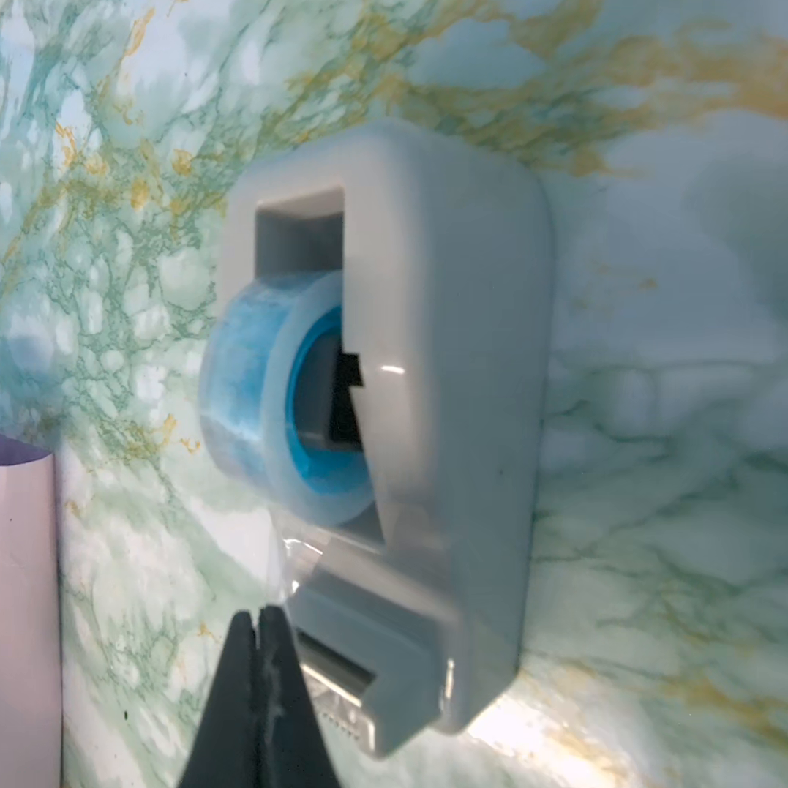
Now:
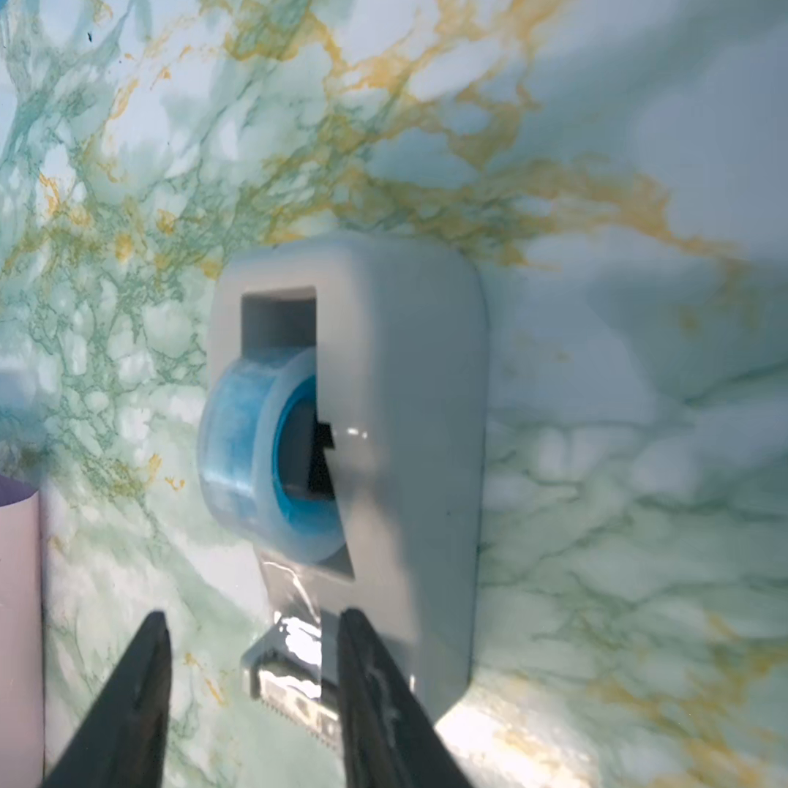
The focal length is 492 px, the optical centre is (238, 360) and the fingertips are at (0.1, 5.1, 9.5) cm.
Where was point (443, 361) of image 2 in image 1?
[500, 287]
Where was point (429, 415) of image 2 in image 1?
[480, 352]
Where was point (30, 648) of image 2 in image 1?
[45, 612]
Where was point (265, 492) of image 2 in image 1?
[277, 443]
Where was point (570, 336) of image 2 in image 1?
[662, 257]
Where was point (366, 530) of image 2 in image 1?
[399, 487]
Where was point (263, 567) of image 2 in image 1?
[281, 534]
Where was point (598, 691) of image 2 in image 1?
[683, 690]
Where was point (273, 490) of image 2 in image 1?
[286, 441]
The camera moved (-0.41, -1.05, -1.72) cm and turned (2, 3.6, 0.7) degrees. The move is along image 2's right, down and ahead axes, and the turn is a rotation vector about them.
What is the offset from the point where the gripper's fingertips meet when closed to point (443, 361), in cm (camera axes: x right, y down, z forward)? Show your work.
In image 1: (500, 287)
Lens distortion: small
Corrected for the turn = (500, 287) rotated by (-2, -3.6, -0.7) degrees = (460, 304)
Disparity in y = 304 − 361 = -57 px
Pixels from centre = 304 − 360 = -56 px
Depth = (focal length × move down − pixels from centre × move ahead) / disparity = (492 × (-1.05) − (-56) × (-1.72)) / (-57) = (-516.6 − 96.32) / (-57) = -612.92 / (-57) = 10.8 cm
Right of the camera = (x − centre x) × depth / focal length = (443 − 238) × 10.8 / 492 = 4.5 cm
Down from the camera = (y − centre y) × depth / focal length = (361 − 360) × 10.8 / 492 = 0.0 cm
Offset = (right, down, depth) − fingertips = (4.5, 0.0, 10.8) − (0.1, 5.1, 9.5) = (4.4, -5.1, 1.3) cm
Would the fingertips close on that exact spot? no
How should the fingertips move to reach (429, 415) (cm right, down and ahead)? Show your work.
In image 1: (480, 352)
Lens distortion: small
Corrected for the turn = (480, 352) rotated by (-2, -3.6, -0.7) degrees = (443, 366)
Disparity in y = 366 − 415 = -49 px
Pixels from centre = 366 − 360 = 6 px
Depth = (focal length × move down − pixels from centre × move ahead) / disparity = (492 × (-1.05) − 6 × (-1.72)) / (-49) = (-516.6 − (-10.32)) / (-49) = -506.28 / (-49) = 10.3 cm
Right of the camera = (x − centre x) × depth / focal length = (429 − 238) × 10.3 / 492 = 4.0 cm
Down from the camera = (y − centre y) × depth / focal length = (415 − 360) × 10.3 / 492 = 1.2 cm
Offset = (right, down, depth) − fingertips = (4.0, 1.2, 10.3) − (0.1, 5.1, 9.5) = (3.9, -3.9, 0.8) cm
Would the fingertips close on that exact spot? no
